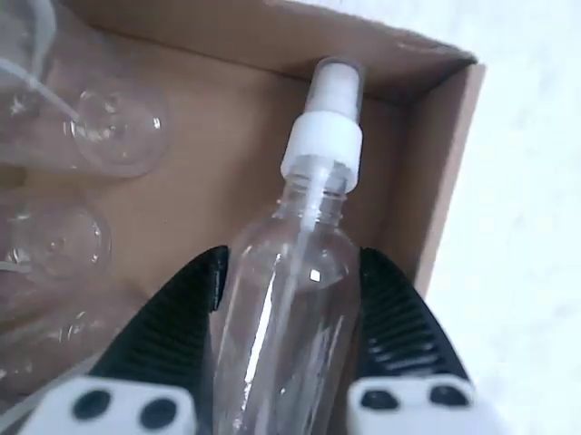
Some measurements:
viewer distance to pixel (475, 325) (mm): 170
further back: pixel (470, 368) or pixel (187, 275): pixel (470, 368)
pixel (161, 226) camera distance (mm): 169
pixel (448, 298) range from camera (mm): 170
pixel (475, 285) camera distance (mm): 171
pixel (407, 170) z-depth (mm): 155
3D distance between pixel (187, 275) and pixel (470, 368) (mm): 124
